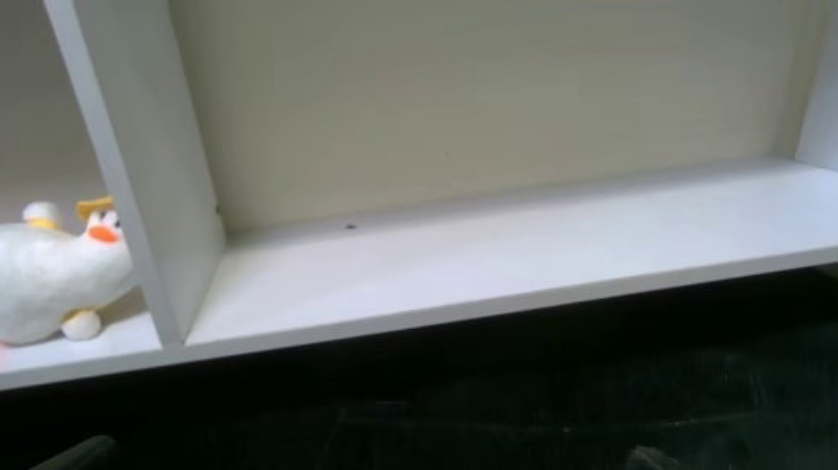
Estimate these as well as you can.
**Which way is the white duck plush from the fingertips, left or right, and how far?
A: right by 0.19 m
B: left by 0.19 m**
B: left by 0.19 m

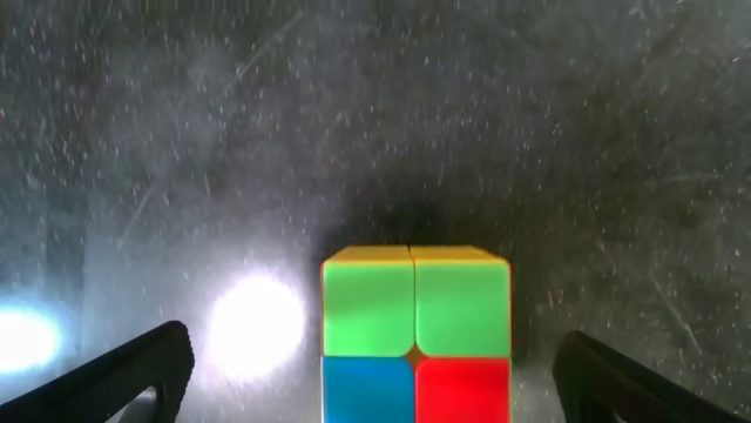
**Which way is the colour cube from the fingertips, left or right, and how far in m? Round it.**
right by 0.01 m

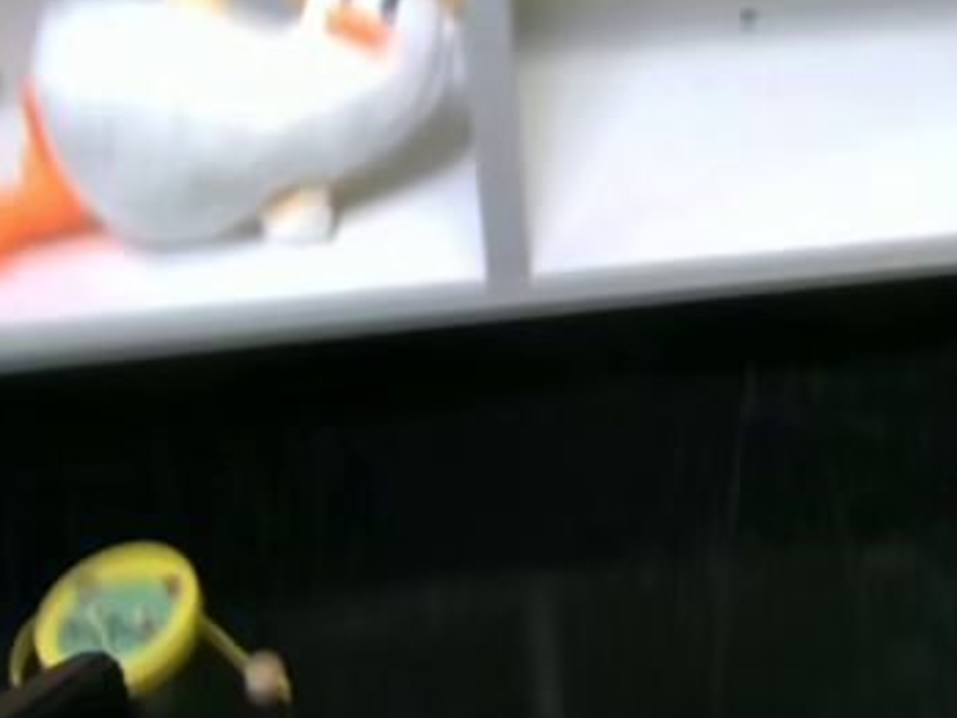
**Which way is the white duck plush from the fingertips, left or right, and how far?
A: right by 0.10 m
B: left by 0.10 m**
B: left by 0.10 m

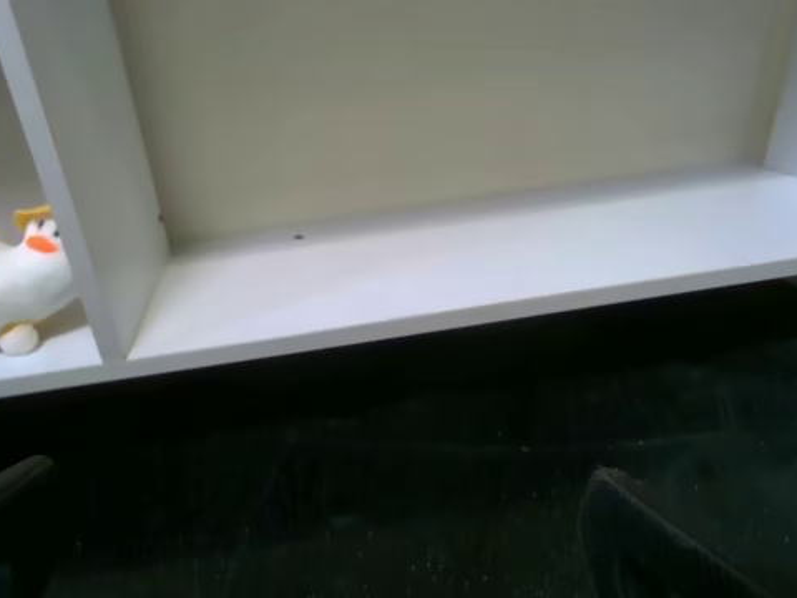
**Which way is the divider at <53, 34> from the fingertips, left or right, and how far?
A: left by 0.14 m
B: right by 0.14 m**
A: left by 0.14 m

